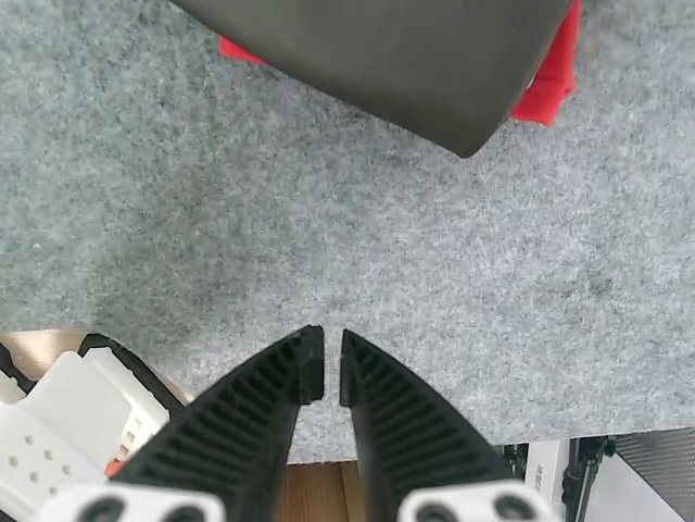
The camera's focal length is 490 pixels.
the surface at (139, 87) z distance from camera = 20.9 centimetres
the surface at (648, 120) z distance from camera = 24.7 centimetres
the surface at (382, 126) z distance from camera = 22.9 centimetres
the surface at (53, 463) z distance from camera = 17.3 centimetres
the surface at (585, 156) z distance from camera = 24.9 centimetres
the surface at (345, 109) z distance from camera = 22.4 centimetres
